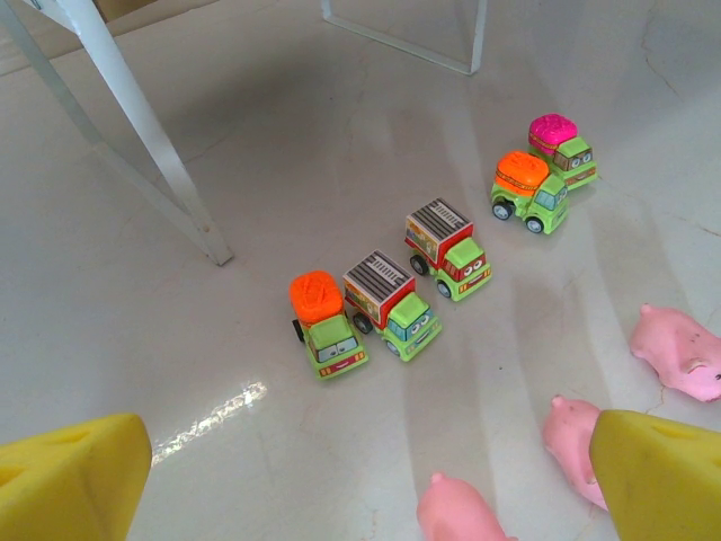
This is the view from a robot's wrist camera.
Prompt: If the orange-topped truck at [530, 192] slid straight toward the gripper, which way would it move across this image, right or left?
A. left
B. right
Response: A. left

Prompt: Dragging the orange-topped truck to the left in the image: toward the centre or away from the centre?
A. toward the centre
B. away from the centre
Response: A. toward the centre

